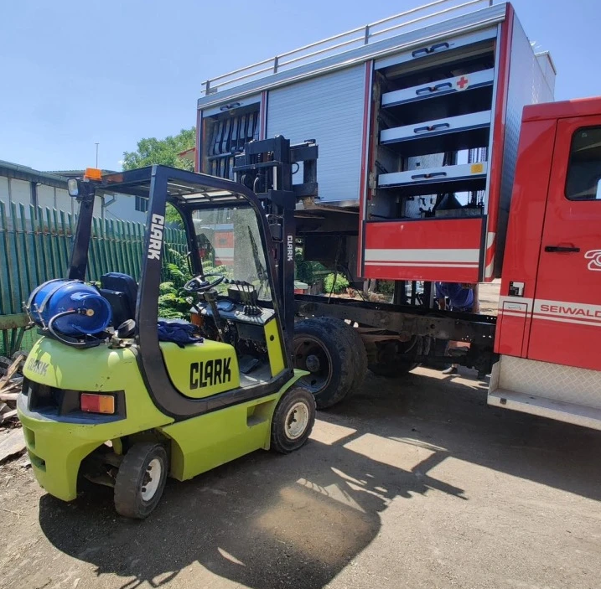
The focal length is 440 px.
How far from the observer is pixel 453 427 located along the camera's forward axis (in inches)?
194

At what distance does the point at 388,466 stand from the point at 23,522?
9.18 feet

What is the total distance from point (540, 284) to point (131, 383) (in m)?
3.35

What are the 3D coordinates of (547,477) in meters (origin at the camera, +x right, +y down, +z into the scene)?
(2.11, 1.56, 3.88)

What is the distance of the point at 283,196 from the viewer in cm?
390

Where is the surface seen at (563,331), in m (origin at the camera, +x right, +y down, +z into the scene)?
(2.20, 0.31, 3.79)

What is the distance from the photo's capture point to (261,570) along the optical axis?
2.53 metres

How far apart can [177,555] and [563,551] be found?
2.40 metres

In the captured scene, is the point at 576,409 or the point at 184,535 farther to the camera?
the point at 576,409

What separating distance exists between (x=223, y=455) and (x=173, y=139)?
3644 centimetres

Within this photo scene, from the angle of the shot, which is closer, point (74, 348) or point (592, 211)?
point (74, 348)

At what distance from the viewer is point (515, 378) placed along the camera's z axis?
4096 mm

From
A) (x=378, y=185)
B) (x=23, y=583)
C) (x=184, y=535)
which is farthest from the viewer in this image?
(x=378, y=185)

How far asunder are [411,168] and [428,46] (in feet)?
6.01

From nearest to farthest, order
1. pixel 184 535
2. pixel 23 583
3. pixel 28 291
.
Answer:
1. pixel 23 583
2. pixel 184 535
3. pixel 28 291

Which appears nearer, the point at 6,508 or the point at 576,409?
the point at 6,508

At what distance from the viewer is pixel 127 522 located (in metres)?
2.90

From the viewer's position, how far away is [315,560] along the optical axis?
2.64 metres

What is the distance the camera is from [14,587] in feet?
7.59

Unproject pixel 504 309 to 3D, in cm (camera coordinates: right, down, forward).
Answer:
(183, 14, 407)

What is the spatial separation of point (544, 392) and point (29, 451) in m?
4.07

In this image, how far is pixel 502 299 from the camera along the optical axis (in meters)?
4.09

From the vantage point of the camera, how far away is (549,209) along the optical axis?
3796 millimetres
